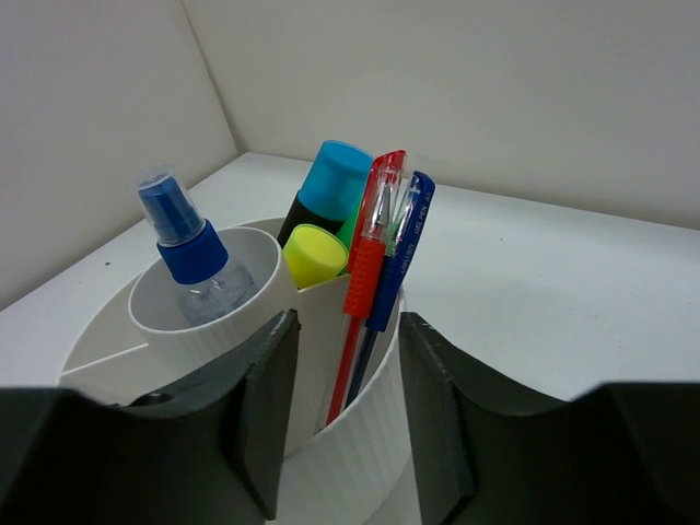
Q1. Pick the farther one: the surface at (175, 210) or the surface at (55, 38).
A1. The surface at (55, 38).

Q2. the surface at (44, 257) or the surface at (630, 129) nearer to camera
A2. The surface at (630, 129).

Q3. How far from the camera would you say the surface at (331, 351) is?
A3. Approximately 18 cm.

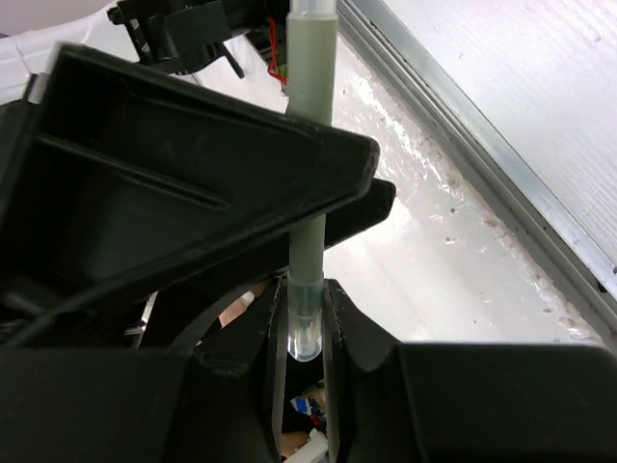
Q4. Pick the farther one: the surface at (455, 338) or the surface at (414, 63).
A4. The surface at (455, 338).

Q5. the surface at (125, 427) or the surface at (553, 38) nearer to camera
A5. The surface at (125, 427).

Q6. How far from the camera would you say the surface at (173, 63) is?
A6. Approximately 36 cm.

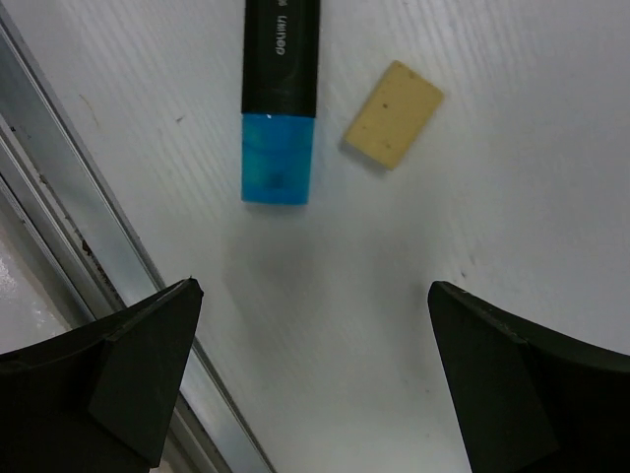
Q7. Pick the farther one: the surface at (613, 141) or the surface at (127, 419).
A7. The surface at (613, 141).

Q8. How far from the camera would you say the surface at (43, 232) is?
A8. Approximately 18 cm.

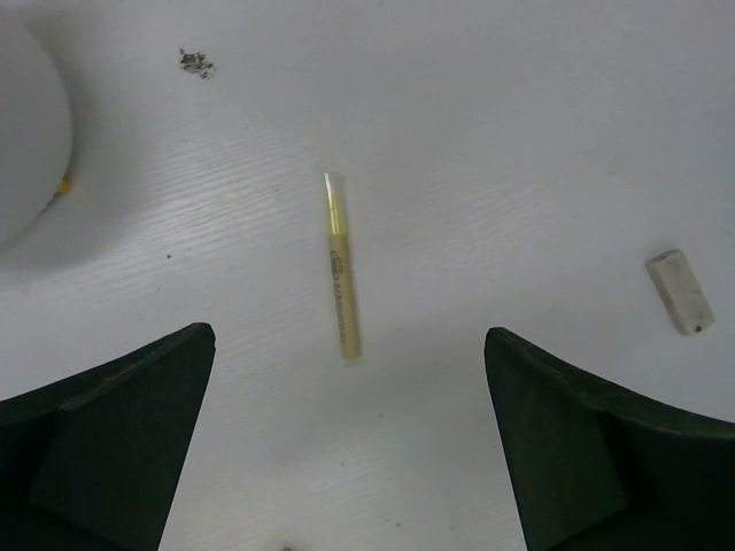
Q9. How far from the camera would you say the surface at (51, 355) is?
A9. Approximately 27 cm.

